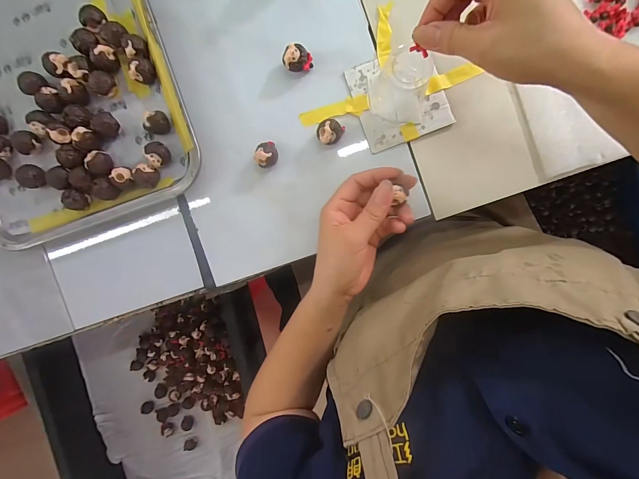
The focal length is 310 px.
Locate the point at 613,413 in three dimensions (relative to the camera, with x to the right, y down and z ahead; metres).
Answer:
(0.152, 0.090, 0.159)

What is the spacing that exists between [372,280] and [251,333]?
0.335m

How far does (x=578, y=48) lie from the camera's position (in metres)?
0.195

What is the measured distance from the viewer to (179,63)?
1.065 feet

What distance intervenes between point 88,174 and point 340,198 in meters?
0.272

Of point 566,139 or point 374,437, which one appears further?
point 566,139

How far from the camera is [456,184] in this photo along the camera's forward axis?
1.095 feet

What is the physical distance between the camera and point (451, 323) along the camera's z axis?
237 millimetres

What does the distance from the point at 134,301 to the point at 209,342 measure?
0.239 metres

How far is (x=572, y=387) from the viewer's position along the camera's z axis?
0.177 m

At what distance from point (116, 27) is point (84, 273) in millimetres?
277

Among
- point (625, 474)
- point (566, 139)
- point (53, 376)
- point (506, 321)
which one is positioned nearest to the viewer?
point (625, 474)

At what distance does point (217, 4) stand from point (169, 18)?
53mm

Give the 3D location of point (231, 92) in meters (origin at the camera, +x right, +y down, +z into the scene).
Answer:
(-0.095, -0.158, 0.332)

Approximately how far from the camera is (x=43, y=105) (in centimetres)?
33.5

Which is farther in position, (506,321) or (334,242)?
(334,242)

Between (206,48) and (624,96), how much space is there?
14.35 inches

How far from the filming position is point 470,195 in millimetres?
334

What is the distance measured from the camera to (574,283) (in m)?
0.207

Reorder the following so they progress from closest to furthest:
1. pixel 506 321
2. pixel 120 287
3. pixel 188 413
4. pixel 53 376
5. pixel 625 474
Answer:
pixel 625 474
pixel 506 321
pixel 120 287
pixel 53 376
pixel 188 413

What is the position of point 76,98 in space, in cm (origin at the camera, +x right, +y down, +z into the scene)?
(-25.9, -15.1, 32.9)

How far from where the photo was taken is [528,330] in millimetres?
212

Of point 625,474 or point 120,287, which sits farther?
point 120,287
